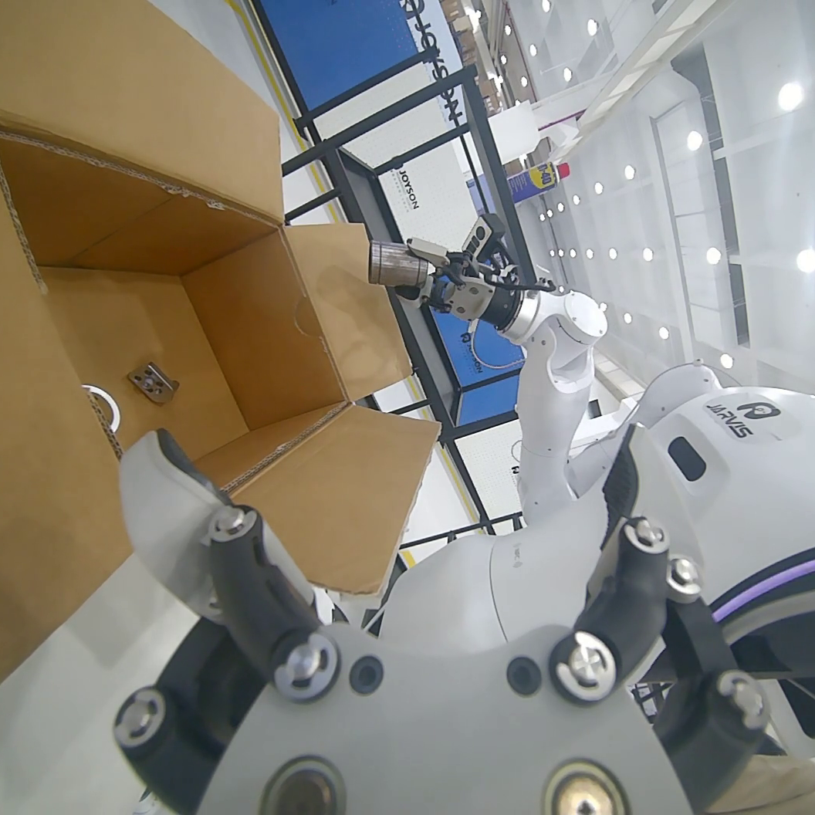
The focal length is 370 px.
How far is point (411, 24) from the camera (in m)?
2.37
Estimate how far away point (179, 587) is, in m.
0.08
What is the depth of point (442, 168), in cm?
279.1
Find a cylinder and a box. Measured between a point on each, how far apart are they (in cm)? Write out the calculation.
Cylinder: pixel (391, 262), depth ≈ 44.1 cm
Box: pixel (137, 238), depth ≈ 33.7 cm
Gap in the image plane ≈ 23.2 cm
Depth gap = 44.1 - 33.7 = 10.4 cm
Distance = √(gap in the image plane² + depth gap²) = √(23.2² + 10.4²) = 25.4 cm
